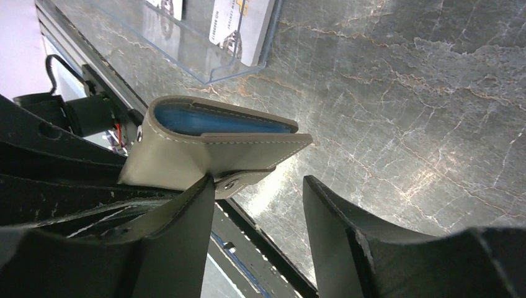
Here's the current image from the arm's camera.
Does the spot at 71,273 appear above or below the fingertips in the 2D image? below
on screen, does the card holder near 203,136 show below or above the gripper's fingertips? above
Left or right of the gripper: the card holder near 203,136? left
